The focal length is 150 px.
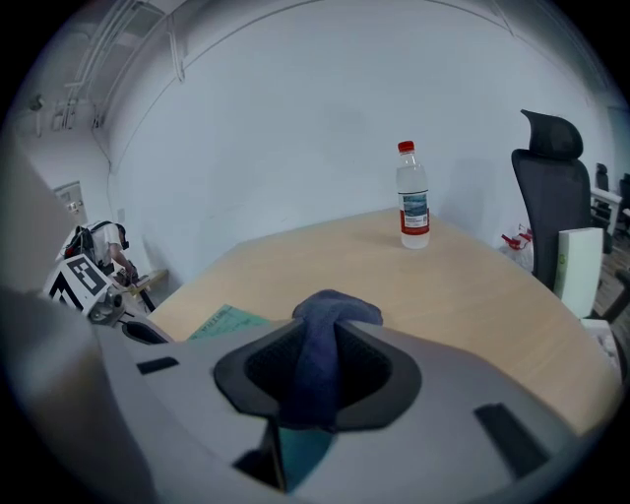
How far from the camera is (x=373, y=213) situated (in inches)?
26.62

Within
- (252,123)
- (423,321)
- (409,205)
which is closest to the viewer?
(423,321)

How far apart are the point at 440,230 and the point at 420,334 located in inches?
13.15

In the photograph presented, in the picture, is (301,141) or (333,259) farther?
(301,141)

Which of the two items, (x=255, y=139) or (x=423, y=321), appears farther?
(x=255, y=139)

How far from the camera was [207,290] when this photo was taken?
40.3cm

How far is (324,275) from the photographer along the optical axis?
1.078 ft

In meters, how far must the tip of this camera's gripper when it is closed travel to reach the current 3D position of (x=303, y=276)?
0.242

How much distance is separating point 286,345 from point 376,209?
0.744 meters

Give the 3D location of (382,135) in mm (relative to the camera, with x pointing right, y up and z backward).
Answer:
(304, 520, -555)

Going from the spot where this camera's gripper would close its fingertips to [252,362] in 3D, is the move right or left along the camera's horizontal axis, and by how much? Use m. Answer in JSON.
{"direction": "left", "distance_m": 0.023}

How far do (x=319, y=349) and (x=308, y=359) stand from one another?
12 mm

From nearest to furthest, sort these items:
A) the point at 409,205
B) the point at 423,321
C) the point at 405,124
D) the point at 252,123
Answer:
1. the point at 423,321
2. the point at 409,205
3. the point at 405,124
4. the point at 252,123

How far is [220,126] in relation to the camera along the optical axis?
0.622m

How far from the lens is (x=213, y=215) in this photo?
2.819 feet

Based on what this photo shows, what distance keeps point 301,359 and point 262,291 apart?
0.265 m

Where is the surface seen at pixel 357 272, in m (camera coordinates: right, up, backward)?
(0.086, -0.051, -0.302)

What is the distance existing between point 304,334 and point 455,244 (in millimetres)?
378

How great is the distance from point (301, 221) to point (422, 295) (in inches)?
26.87

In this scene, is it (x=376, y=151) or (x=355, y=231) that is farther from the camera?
(x=376, y=151)

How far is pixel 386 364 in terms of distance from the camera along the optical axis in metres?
0.055

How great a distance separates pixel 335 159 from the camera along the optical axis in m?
0.643

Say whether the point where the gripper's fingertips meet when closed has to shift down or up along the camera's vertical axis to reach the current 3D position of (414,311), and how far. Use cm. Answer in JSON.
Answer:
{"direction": "down", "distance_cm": 3.7}

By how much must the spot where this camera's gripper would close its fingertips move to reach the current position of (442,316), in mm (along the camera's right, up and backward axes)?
(175, -38, -46)

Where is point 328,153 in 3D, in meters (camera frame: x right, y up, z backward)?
(0.056, 0.451, -0.634)

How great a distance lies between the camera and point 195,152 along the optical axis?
0.696m

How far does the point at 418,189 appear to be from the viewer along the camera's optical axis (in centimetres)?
24.8
